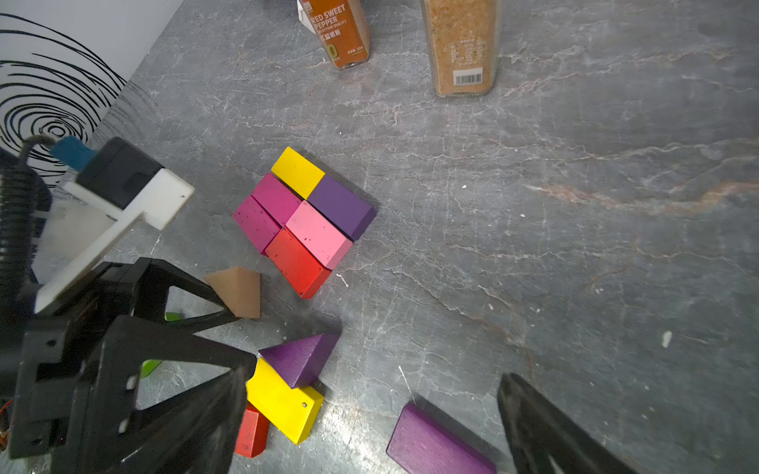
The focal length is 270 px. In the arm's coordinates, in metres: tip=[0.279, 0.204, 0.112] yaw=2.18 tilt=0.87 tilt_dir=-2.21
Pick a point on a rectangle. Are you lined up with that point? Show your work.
Rectangle: pixel (309, 226)
Where the gripper would land if lowered vertically: (423, 364)
Offset right in the picture ≈ -0.092 m
Offset up in the picture ≈ 0.103 m
Picture right, in the arm's axes = (cos(yaw), sin(yaw)) = (cos(2.18), sin(2.18)) = (-0.572, 0.820)
Picture up, in the arm's axes = (-sin(yaw), cos(yaw)) = (-0.820, -0.572)
Move = offset right × picture right + offset up × picture up = -0.092 × (-0.572, 0.820) + 0.103 × (-0.820, -0.572) = (-0.032, -0.134) m
New position = tip + move = (0.279, 0.204) + (-0.032, -0.134) = (0.247, 0.070) m
Distance to move = √((-0.032)² + (-0.134)²) = 0.138 m
Lined up (within 0.02 m)? 0.138 ≥ 0.02, so no
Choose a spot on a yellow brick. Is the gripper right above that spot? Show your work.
Yellow brick: pixel (293, 168)
Where the gripper would land if lowered vertically: (423, 364)
Offset right in the picture ≈ -0.115 m
Offset up in the picture ≈ 0.162 m
Picture right, in the arm's axes = (cos(yaw), sin(yaw)) = (cos(2.18), sin(2.18)) = (-0.572, 0.820)
Picture up, in the arm's axes = (-sin(yaw), cos(yaw)) = (-0.820, -0.572)
Move = offset right × picture right + offset up × picture up = -0.115 × (-0.572, 0.820) + 0.162 × (-0.820, -0.572) = (-0.067, -0.187) m
New position = tip + move = (0.279, 0.204) + (-0.067, -0.187) = (0.212, 0.017) m
Distance to move = √((-0.067)² + (-0.187)²) = 0.199 m
Lined up (within 0.02 m)? 0.199 ≥ 0.02, so no
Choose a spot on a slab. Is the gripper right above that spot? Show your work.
Slab: pixel (344, 208)
Where the gripper would land if lowered vertically: (423, 364)
Offset right in the picture ≈ -0.059 m
Offset up in the picture ≈ 0.114 m
Picture right, in the arm's axes = (cos(yaw), sin(yaw)) = (cos(2.18), sin(2.18)) = (-0.572, 0.820)
Picture up, in the arm's axes = (-sin(yaw), cos(yaw)) = (-0.820, -0.572)
Move = offset right × picture right + offset up × picture up = -0.059 × (-0.572, 0.820) + 0.114 × (-0.820, -0.572) = (-0.060, -0.114) m
New position = tip + move = (0.279, 0.204) + (-0.060, -0.114) = (0.219, 0.090) m
Distance to move = √((-0.060)² + (-0.114)²) = 0.129 m
Lined up (within 0.02 m)? 0.129 ≥ 0.02, so no
